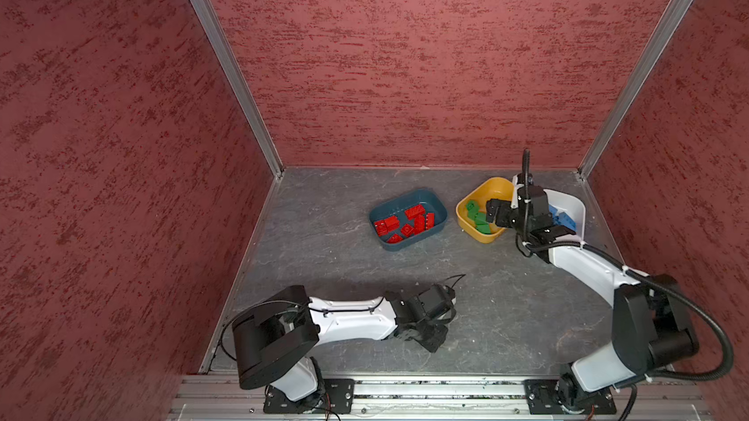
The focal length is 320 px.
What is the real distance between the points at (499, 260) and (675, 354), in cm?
55.9
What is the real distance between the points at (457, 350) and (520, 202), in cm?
41.6
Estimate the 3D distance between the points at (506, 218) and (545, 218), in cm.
13.4
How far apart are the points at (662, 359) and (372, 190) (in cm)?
92.8
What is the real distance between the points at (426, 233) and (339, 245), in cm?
28.0
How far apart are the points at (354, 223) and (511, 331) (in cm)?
58.4
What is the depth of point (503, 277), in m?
0.959
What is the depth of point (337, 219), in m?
1.099
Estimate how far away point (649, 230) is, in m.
0.932
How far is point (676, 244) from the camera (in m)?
0.831
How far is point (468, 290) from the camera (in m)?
0.933
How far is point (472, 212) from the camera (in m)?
1.063
